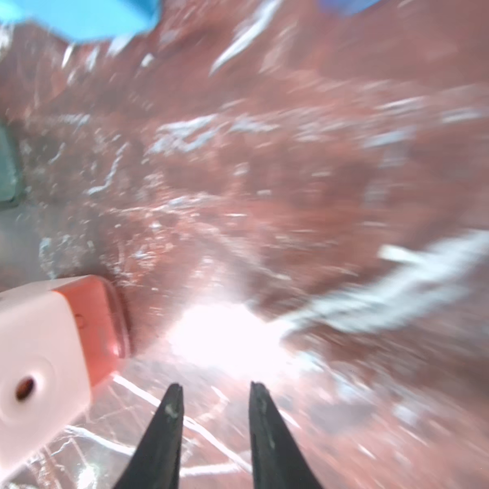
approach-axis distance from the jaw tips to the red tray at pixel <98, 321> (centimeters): 4.6
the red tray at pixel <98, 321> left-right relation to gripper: left
